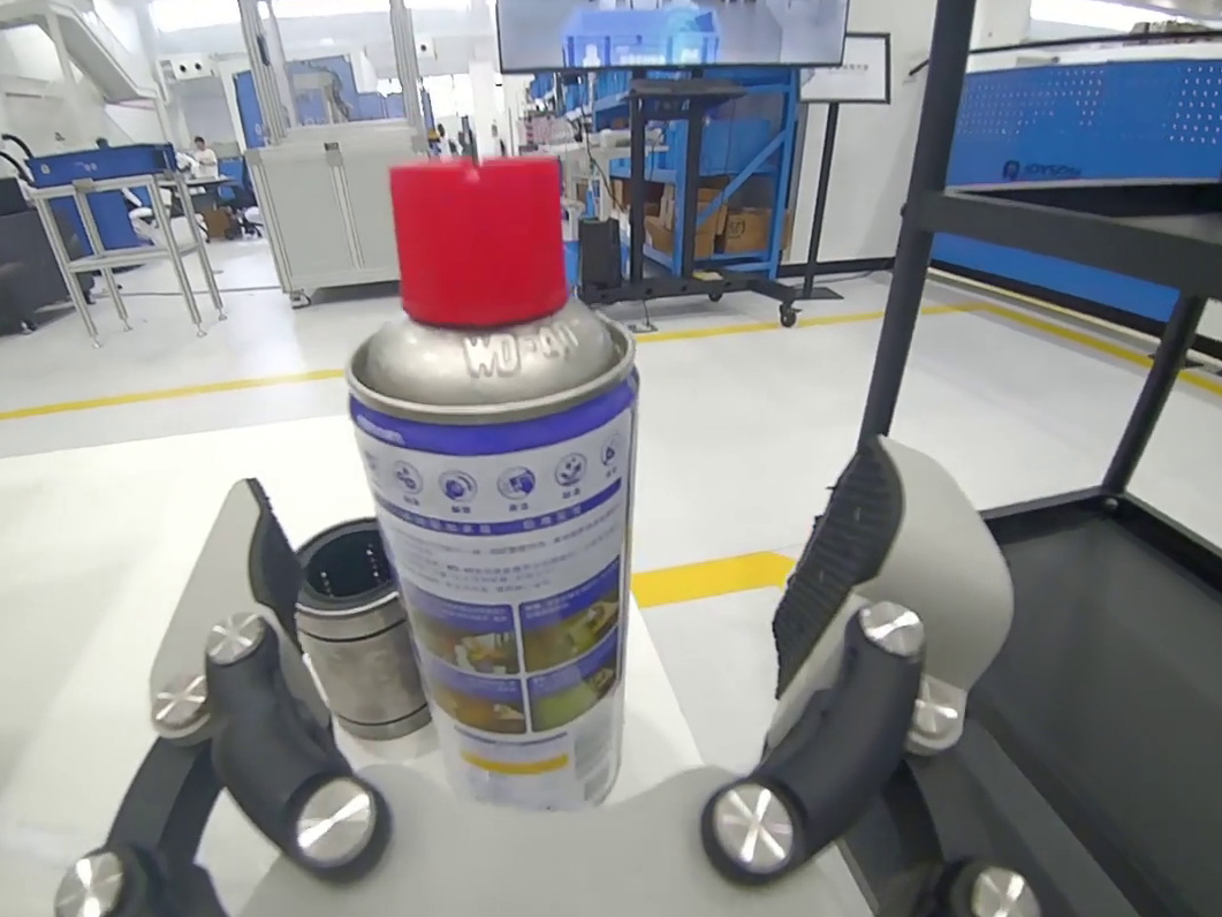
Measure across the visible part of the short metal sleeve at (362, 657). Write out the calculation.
Actual size ≈ 8.1 cm
Edges: (321, 533), (390, 739)
Size in pixels = sqrt((390 - 321)^2 + (739 - 533)^2) = 217 px
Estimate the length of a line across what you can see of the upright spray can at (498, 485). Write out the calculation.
Actual size ≈ 5.8 cm
Edges: (370, 490), (634, 481)
Size in pixels = sqrt((634 - 370)^2 + (490 - 481)^2) = 264 px
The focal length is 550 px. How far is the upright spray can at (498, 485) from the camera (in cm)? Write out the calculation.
Distance from the camera = focal length * actual size / size in pixels = 550 * 5.8 / 264 = 12.1 cm
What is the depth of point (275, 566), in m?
0.098
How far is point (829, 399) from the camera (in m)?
1.741
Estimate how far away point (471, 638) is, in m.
0.129
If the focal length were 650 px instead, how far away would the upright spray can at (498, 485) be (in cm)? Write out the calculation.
Distance from the camera = focal length * actual size / size in pixels = 650 * 5.8 / 264 = 14.3 cm
